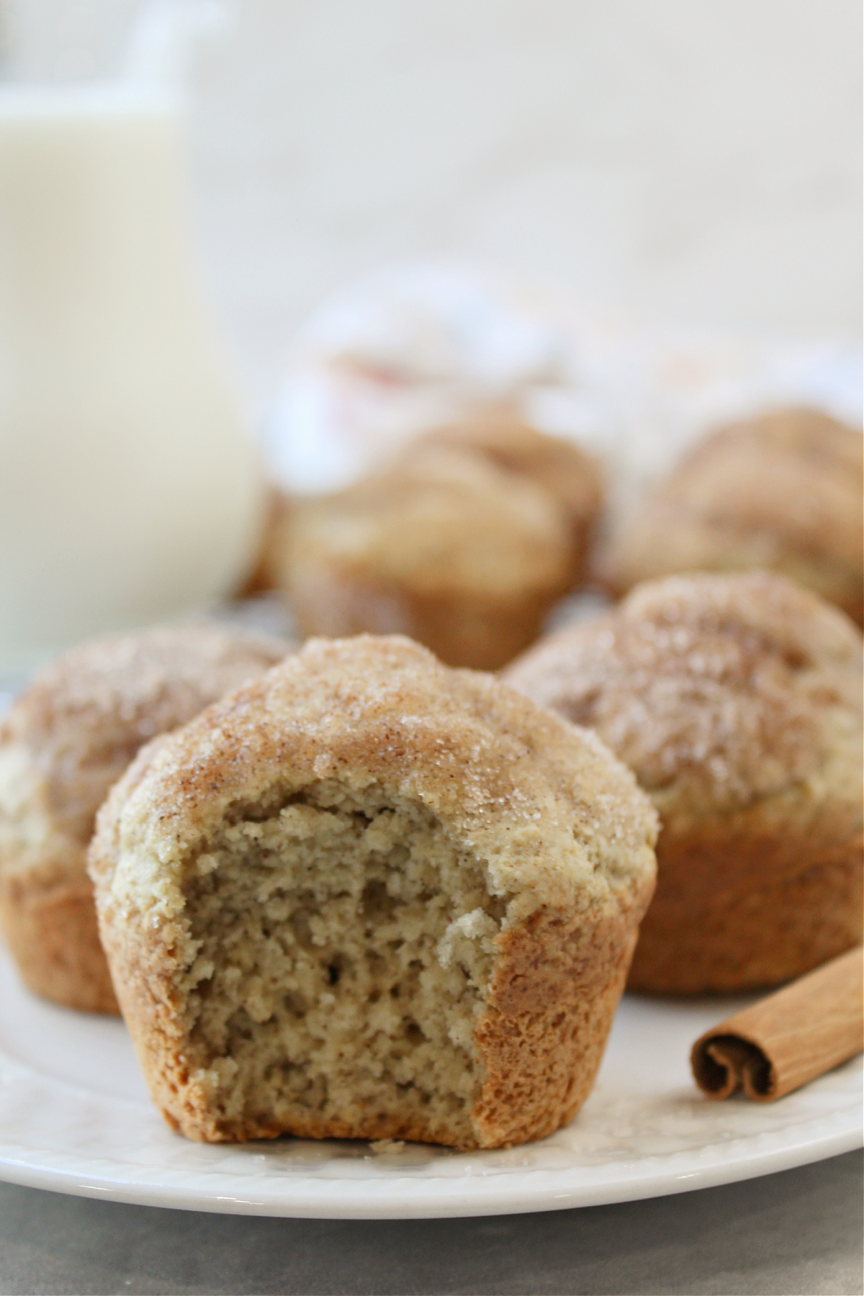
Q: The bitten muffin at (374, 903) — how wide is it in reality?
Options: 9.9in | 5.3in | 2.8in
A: 2.8in
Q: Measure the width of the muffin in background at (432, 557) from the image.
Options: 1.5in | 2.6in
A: 2.6in
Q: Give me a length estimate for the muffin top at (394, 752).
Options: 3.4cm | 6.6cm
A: 6.6cm
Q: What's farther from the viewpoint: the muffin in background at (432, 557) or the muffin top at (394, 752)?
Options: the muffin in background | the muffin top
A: the muffin in background
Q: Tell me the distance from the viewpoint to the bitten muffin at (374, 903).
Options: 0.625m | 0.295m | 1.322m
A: 0.295m
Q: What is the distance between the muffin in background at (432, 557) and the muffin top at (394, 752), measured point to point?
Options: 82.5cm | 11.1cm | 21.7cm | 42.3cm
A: 21.7cm
